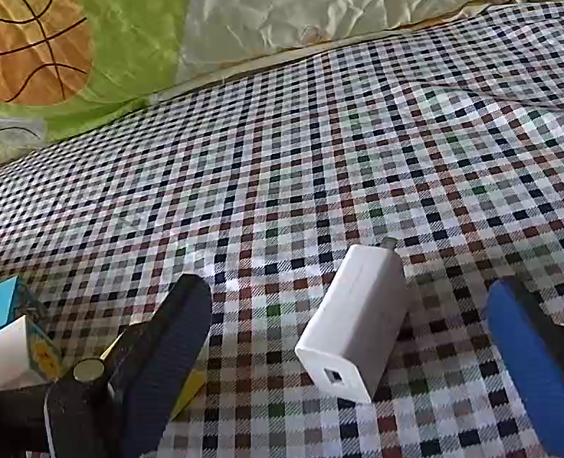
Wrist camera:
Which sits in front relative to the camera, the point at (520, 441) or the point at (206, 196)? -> The point at (520, 441).
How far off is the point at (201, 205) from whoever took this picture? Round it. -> 27 centimetres.
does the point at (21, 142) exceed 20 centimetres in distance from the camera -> Yes.
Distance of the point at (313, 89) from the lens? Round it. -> 34 centimetres.
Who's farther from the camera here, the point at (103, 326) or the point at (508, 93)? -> The point at (508, 93).
